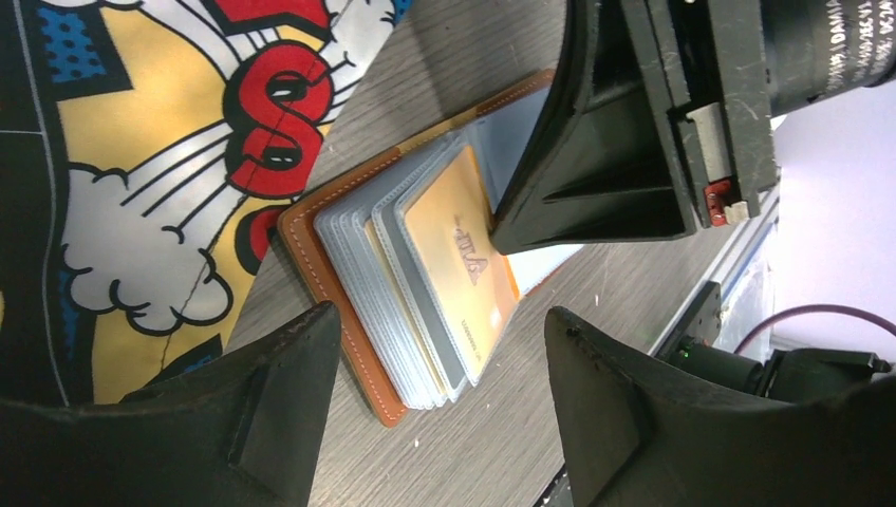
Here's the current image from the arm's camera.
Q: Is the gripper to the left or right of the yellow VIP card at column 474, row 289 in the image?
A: left
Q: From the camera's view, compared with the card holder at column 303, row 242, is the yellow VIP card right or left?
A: right
